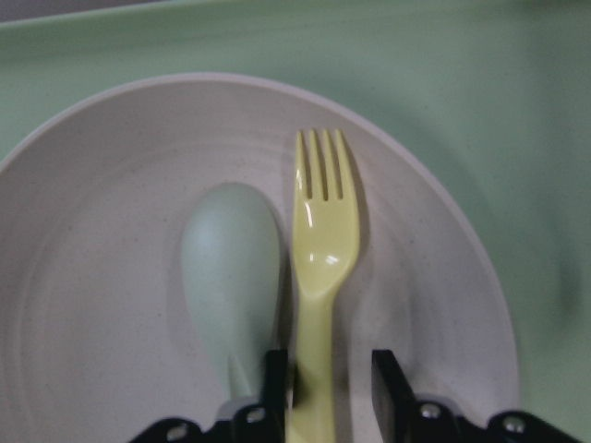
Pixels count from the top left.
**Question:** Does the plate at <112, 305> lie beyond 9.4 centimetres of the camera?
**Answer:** yes

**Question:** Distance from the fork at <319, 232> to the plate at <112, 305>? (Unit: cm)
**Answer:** 8.8

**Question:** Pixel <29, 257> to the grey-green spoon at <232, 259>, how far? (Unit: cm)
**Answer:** 8.1

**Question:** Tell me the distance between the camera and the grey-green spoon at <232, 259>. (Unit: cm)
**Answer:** 15.4

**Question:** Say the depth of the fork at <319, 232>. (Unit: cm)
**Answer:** 15.5

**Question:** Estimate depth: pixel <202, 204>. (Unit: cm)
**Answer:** 16.1

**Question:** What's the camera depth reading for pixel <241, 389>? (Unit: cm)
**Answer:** 15.3

